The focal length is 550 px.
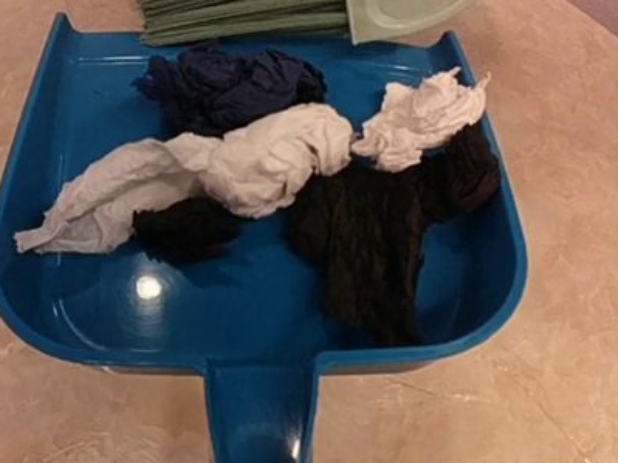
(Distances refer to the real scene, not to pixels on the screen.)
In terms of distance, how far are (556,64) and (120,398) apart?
0.436 m

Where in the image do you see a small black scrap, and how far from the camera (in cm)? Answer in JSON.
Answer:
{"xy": [186, 229], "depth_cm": 11.7}

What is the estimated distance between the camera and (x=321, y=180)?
124mm

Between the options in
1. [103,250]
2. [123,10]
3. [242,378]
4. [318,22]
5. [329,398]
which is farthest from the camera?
[123,10]

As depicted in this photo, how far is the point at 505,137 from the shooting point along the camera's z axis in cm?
36.0

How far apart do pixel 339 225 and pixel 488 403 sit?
164mm

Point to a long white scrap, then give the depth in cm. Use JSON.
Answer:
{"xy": [205, 177], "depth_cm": 11.5}

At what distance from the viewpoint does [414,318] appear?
0.112 meters

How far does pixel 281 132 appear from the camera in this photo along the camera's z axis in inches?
4.65

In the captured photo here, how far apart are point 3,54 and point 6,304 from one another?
33.7 cm

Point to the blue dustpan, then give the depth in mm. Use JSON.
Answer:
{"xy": [65, 298], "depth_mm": 114}

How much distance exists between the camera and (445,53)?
0.154m

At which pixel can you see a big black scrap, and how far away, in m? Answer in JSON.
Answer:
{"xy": [375, 243], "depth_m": 0.120}

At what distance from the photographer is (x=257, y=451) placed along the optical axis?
8.6cm

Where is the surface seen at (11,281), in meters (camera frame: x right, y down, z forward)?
(-0.059, 0.010, 0.098)

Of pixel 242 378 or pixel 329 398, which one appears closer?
pixel 242 378

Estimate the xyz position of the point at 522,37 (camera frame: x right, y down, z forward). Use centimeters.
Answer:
(19.9, -17.7, 45.8)

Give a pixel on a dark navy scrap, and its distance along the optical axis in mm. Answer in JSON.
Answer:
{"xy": [226, 84], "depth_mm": 129}

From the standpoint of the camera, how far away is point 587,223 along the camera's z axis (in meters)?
0.323

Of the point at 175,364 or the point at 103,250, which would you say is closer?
the point at 175,364

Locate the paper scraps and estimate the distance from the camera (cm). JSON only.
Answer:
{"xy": [267, 174], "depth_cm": 11.5}

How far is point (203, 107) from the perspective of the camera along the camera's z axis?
0.130m
